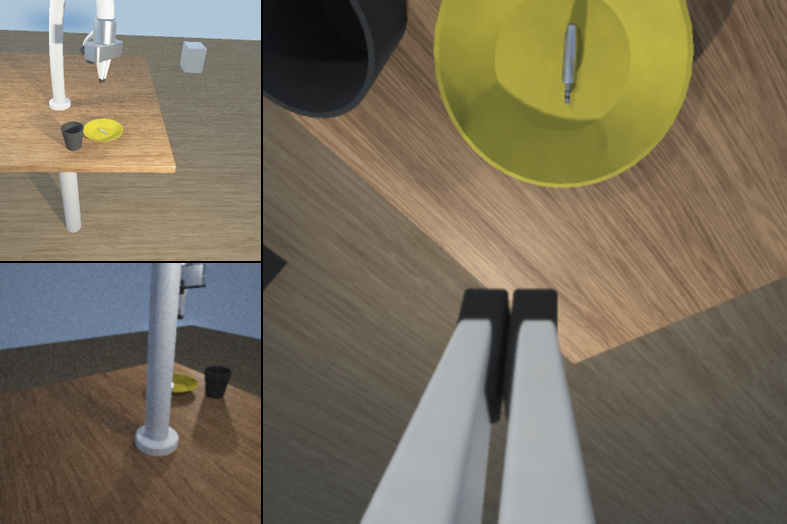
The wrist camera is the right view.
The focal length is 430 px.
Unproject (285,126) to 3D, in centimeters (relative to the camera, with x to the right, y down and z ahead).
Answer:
(-70.5, -40.0, 129.4)

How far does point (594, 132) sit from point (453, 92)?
94mm

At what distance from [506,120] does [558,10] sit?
0.235 feet

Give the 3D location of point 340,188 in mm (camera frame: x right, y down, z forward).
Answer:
(-596, -236, 1413)

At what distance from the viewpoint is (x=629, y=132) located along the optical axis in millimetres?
275

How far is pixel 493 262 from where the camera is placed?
0.379 meters

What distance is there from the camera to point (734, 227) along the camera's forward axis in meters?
0.325

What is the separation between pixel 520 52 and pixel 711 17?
111 millimetres

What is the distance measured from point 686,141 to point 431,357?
1.805 m

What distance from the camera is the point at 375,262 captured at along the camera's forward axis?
1.604 meters

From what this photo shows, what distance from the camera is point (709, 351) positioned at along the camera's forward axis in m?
1.686

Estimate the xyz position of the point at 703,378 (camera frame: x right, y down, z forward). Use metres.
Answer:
(0.750, 0.491, 1.798)

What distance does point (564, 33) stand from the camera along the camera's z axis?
253 mm

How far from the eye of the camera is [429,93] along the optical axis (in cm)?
29.0

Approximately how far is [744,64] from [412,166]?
23.2 centimetres

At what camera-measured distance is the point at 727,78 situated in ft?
0.853

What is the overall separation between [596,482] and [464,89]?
268.9cm

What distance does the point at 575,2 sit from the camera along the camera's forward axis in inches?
9.52
